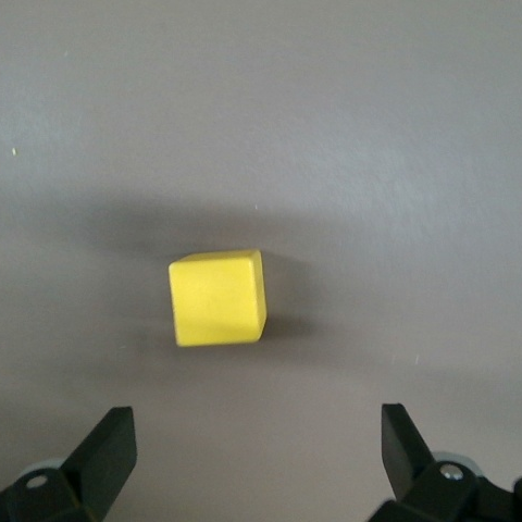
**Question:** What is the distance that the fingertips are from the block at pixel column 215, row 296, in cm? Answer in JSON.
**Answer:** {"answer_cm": 10.1}

